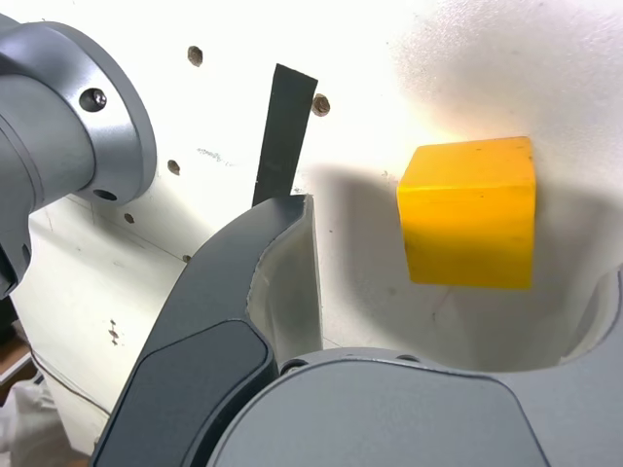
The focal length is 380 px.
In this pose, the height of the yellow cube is 1.6 in.
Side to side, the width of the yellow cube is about 1.6 in.
